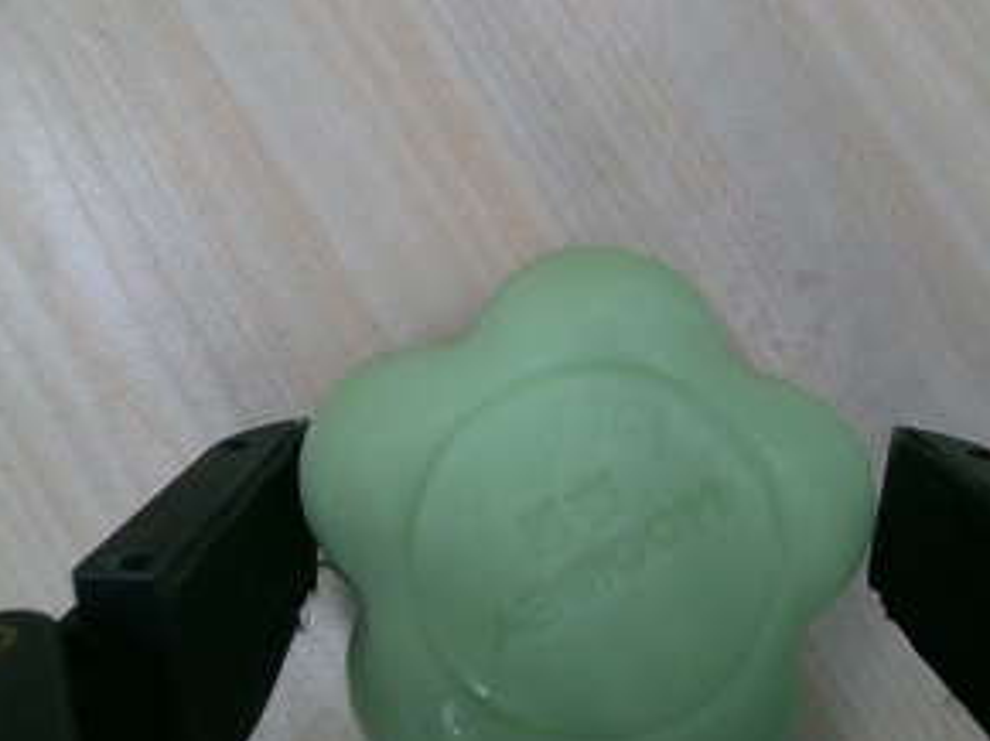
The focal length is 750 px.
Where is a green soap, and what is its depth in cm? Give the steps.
Pixel: (588, 500)
Endpoints: (315, 530), (868, 530)
Size in the image = 868 - 315 = 553 px
Physical size ≈ 5.1 cm
Depth = focal length × physical size / size in the image = 750 × 5.1 / 553 = 6.9 cm
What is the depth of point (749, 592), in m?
0.08
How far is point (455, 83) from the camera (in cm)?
11.2
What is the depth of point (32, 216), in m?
0.11
